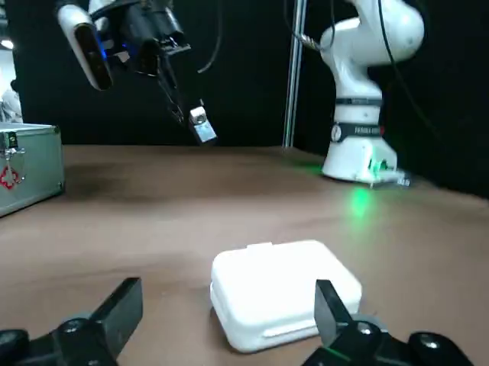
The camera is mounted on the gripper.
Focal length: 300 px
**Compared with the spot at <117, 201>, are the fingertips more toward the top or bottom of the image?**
Bottom

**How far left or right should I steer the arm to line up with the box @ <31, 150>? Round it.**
Left by 32cm

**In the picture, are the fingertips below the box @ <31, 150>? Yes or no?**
Yes

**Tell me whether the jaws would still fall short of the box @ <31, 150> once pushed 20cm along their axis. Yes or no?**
Yes

